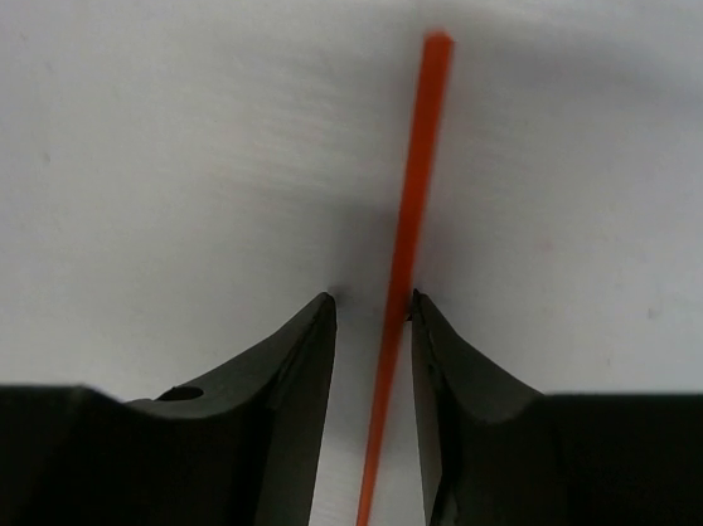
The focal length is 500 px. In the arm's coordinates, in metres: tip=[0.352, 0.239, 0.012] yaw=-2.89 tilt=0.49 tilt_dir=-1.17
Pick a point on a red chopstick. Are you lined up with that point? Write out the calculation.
Red chopstick: at (436, 54)
Spot straight below the gripper: (372, 305)
Offset right in the image: about 0.017 m
Offset up in the image: about 0.071 m
Image right, in the arm's axes = (cos(yaw), sin(yaw)) = (cos(-2.89), sin(-2.89)) = (-0.969, -0.249)
Image up, in the arm's axes = (-sin(yaw), cos(yaw)) = (0.249, -0.969)
Move = offset right * image right + offset up * image up = 0.017 * (-0.969, -0.249) + 0.071 * (0.249, -0.969) = (0.001, -0.073) m
Goal = tip + move = (0.352, 0.239) + (0.001, -0.073) = (0.353, 0.166) m
Length of the move = sqrt(0.001^2 + (-0.073)^2) = 0.073 m
Lined up (within 0.02 m)? 0.073 >= 0.02, so no
